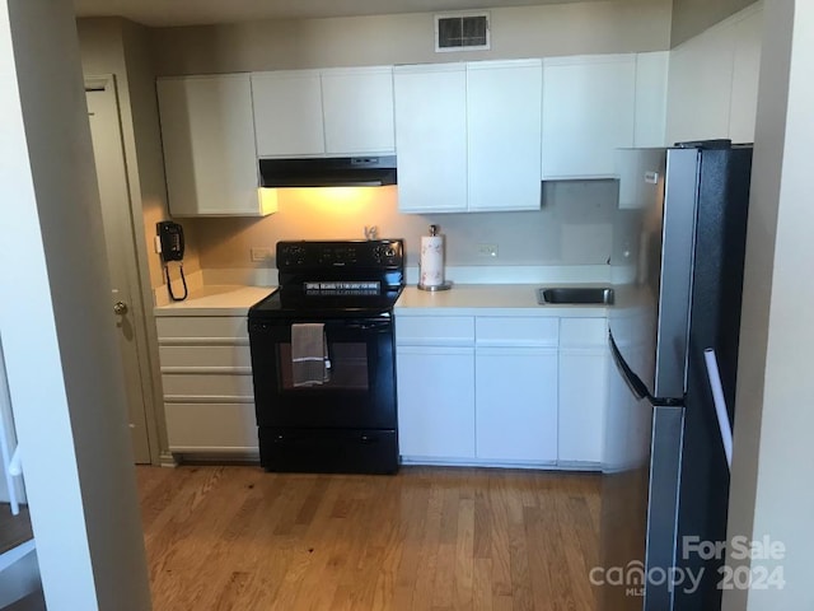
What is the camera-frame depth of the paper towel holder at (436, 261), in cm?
357.1
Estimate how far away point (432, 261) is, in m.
3.545
